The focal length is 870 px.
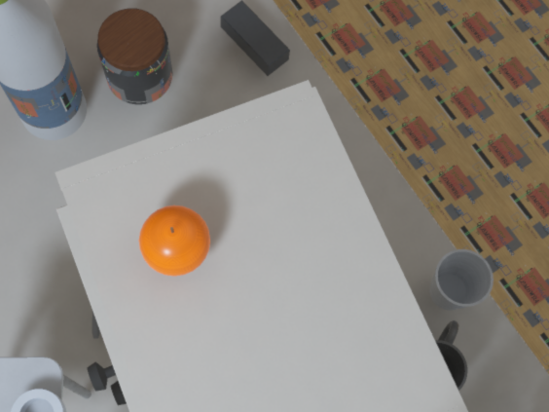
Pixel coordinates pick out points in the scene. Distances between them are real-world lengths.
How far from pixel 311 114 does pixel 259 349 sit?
0.223 m

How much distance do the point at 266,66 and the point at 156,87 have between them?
152mm

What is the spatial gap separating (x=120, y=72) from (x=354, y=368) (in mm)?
529

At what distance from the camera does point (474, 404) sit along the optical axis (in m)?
1.076

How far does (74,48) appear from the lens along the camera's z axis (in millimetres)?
1196

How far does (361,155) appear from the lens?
1.168m

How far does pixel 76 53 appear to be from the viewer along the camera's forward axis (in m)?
1.194

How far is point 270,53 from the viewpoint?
1.171 metres

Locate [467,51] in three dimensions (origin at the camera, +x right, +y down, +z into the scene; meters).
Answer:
(0.487, -0.390, 2.187)

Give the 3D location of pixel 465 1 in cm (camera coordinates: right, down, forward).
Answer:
(49.2, -52.5, 222.9)

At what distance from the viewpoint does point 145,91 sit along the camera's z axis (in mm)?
1133

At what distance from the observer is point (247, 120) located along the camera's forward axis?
2.639 ft

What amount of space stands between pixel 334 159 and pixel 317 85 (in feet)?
1.370

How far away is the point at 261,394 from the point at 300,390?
0.033 metres

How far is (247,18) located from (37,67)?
1.086 ft

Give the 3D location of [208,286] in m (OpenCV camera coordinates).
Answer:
(-0.057, 0.070, 0.756)

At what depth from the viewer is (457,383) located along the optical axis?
1.013 metres

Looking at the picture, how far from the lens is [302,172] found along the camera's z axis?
0.792m
